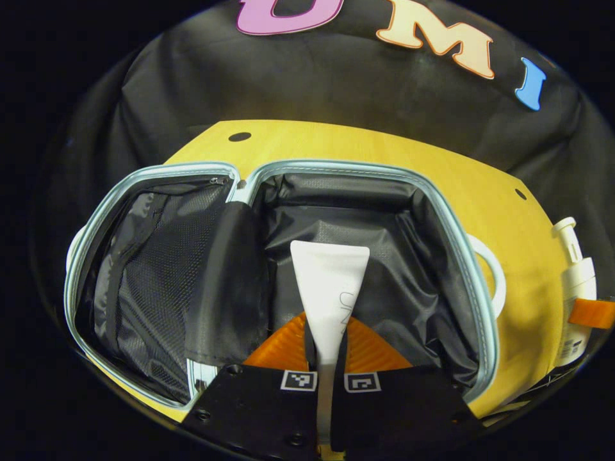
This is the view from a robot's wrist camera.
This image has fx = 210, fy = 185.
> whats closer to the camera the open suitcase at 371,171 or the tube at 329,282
tube
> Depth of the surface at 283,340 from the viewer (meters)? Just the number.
0.099
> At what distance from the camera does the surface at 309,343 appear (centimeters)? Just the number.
9.7
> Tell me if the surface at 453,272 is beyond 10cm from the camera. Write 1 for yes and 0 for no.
1
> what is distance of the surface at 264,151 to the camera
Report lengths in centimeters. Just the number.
40.2
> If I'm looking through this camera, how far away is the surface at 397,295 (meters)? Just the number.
0.200
